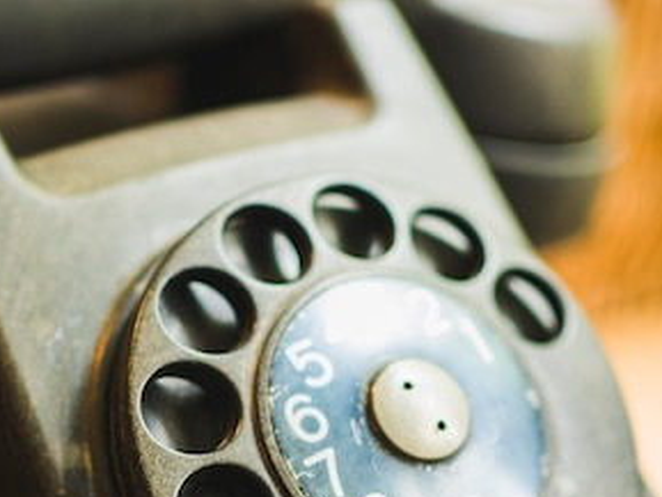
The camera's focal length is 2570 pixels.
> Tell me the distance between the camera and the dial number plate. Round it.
about 34 centimetres
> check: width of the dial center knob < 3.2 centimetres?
yes
